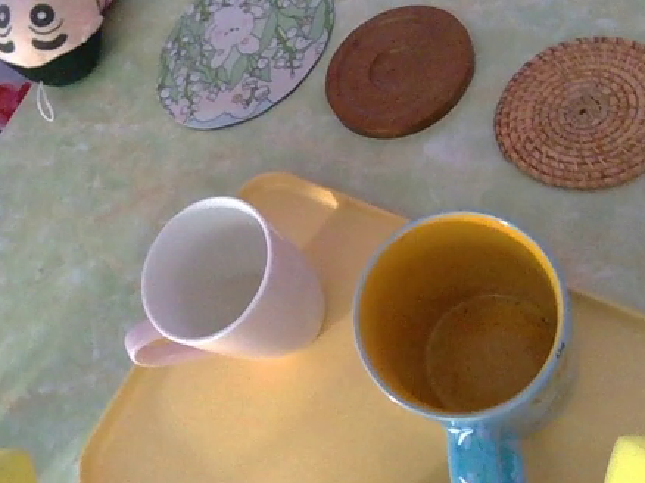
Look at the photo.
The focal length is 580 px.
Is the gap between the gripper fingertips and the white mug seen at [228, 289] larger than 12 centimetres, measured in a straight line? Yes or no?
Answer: Yes
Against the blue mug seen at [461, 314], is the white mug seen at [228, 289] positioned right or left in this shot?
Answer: Left
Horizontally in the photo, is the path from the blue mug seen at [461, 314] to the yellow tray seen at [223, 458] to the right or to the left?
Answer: Left
